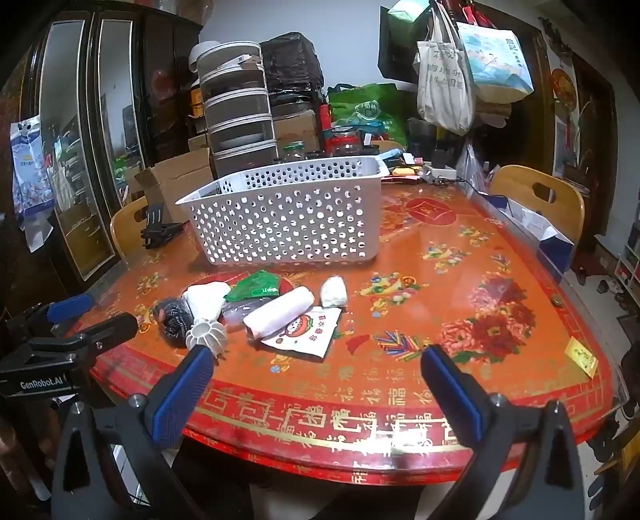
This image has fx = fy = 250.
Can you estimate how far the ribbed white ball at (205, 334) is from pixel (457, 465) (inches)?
9.3 inches.
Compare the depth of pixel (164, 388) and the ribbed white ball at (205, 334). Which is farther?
The ribbed white ball at (205, 334).
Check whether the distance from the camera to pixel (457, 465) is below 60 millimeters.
No.
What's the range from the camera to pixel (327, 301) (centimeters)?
25.7 centimeters.
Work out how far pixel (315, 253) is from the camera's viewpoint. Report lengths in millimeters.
329 millimeters.
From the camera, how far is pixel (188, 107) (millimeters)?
1096 millimeters.
